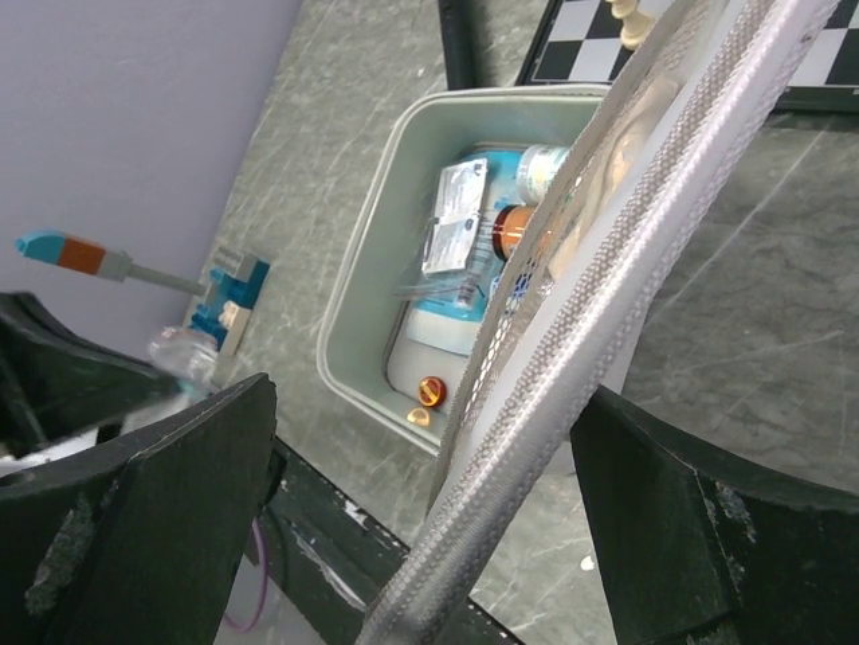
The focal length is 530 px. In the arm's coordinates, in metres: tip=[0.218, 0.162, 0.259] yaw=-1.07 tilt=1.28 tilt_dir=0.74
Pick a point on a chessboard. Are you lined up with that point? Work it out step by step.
Chessboard: at (577, 47)
Spot straight below the gripper: (682, 444)
Error right in the picture ~ -0.030 m
Error up in the picture ~ 0.313 m
Picture right, in the arm's axes = (cos(yaw), sin(yaw)) = (cos(-1.07), sin(-1.07)) = (0.480, -0.877)
Picture up, in the arm's axes = (-sin(yaw), cos(yaw)) = (0.877, 0.480)
Move = error right * picture right + error up * picture up = -0.030 * (0.480, -0.877) + 0.313 * (0.877, 0.480) = (0.260, 0.177) m
Target = tip + move = (0.218, 0.162) + (0.260, 0.177) = (0.478, 0.339) m
Length of the move = sqrt(0.260**2 + 0.177**2) = 0.315 m
Lined up (within 0.02 m)? 0.315 >= 0.02, so no
